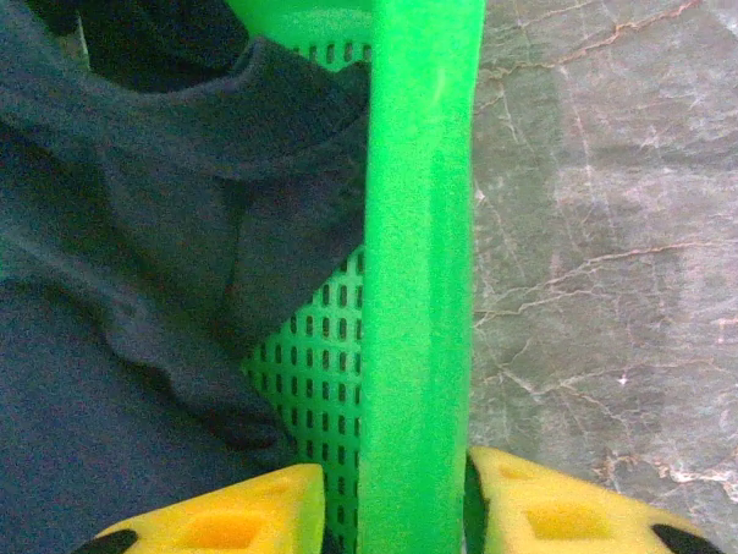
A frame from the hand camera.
**State the gripper-frame displacement from the fingertips to the dark navy t-shirt at (135, 245).
(a) 3 in left, then 1 in down, then 3 in forward
(b) 3 in right, then 1 in up, then 3 in forward
(c) 3 in right, then 1 in down, then 3 in forward
(d) 3 in left, then 1 in up, then 3 in forward**
d

